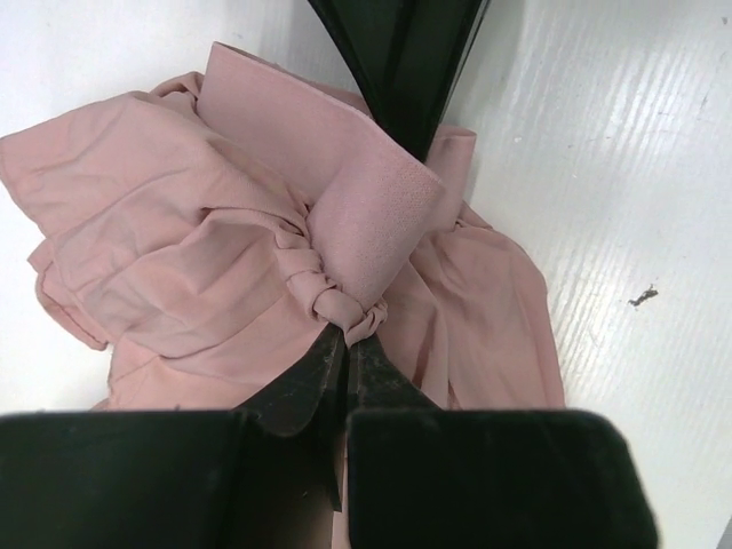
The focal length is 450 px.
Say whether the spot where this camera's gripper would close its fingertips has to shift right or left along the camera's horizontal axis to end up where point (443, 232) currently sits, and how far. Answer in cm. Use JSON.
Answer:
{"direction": "right", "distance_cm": 3.7}

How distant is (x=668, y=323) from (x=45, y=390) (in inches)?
14.10

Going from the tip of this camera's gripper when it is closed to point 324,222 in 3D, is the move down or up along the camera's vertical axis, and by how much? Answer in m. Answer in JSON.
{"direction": "up", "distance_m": 0.035}

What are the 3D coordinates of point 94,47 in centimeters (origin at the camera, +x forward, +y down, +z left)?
(23.3, -12.3, 14.5)

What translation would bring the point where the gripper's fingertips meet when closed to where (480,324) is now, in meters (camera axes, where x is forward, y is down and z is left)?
(0.033, 0.001, -0.051)

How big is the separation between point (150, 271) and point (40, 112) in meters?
0.17

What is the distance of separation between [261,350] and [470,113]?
0.453 feet

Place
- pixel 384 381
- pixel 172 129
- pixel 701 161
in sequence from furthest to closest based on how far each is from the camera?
pixel 701 161
pixel 172 129
pixel 384 381

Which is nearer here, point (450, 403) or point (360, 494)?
point (360, 494)

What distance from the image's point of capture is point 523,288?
19.1cm

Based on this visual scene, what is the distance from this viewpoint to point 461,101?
202 millimetres

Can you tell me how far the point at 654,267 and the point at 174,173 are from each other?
0.667 feet

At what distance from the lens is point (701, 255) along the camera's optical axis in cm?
19.4

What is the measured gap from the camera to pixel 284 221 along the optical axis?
150 millimetres

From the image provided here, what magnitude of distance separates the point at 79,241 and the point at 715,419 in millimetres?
287

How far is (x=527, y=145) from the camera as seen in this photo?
0.20 meters

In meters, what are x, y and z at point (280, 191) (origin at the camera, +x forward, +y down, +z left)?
(0.157, -0.031, 0.031)

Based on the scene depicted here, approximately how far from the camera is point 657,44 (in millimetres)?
182

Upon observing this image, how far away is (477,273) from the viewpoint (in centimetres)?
18.5

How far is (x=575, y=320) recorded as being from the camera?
0.21 m

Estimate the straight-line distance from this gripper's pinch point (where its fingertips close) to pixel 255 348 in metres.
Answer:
0.04

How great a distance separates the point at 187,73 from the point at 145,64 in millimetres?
39

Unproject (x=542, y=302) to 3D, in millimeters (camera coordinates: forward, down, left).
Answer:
(198, 10, -77)

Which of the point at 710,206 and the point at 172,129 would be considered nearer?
the point at 172,129

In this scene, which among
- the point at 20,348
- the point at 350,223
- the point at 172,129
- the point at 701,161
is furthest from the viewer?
the point at 20,348

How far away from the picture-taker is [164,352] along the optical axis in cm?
16.4

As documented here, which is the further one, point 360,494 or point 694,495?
point 694,495
